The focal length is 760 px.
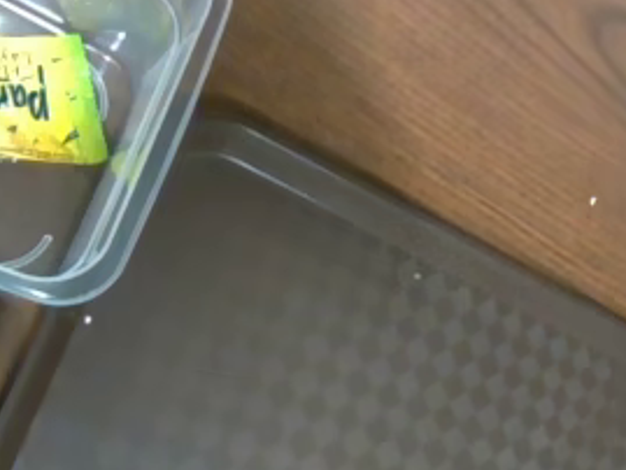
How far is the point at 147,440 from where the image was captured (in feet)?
1.045

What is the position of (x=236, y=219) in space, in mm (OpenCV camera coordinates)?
(-34, -7, 352)

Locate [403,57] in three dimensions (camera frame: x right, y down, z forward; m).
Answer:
(0.050, -0.096, 0.410)

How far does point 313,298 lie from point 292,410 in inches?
2.08

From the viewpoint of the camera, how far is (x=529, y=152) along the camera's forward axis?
435mm

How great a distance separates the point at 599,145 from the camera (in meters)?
0.460

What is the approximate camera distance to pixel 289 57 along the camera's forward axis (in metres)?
0.381

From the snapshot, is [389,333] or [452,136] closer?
[389,333]

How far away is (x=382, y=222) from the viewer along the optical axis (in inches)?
15.08

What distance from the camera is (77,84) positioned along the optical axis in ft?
1.085

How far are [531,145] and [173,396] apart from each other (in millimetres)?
250

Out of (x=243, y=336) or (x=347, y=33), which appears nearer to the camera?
(x=243, y=336)

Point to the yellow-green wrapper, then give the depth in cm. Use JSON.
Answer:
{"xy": [8, 91], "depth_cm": 31.5}

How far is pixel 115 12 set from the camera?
318 mm

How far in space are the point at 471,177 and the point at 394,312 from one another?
3.65 inches

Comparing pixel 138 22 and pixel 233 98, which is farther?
pixel 233 98

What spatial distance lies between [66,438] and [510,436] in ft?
0.731

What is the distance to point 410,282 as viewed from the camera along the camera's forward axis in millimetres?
385
